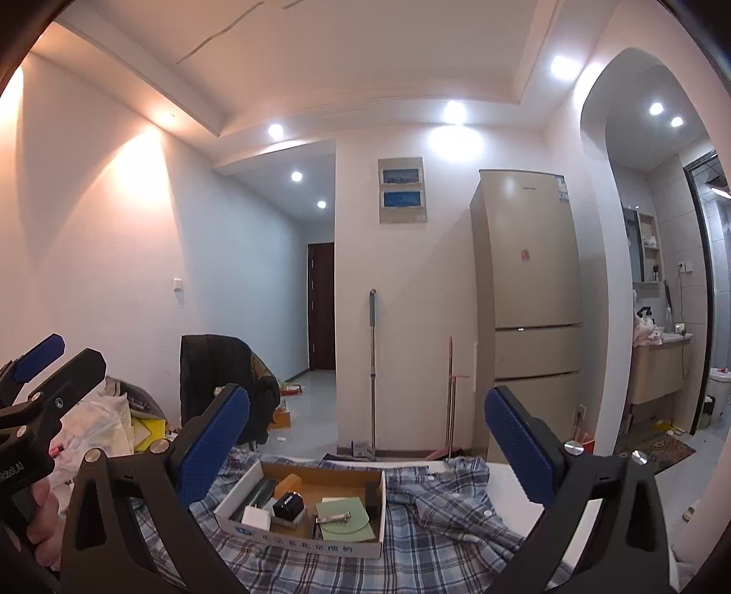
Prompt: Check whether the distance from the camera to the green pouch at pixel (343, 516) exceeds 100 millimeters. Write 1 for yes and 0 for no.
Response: 1

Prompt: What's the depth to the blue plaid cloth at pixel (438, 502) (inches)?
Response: ~14 inches

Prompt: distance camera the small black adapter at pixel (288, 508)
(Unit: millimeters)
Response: ~315 millimeters

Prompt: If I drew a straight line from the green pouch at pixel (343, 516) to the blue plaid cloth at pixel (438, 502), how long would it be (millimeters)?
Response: ~156 millimeters

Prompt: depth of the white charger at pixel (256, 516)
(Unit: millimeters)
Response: ~298 millimeters

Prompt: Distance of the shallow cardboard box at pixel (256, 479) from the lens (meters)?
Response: ~0.42 meters

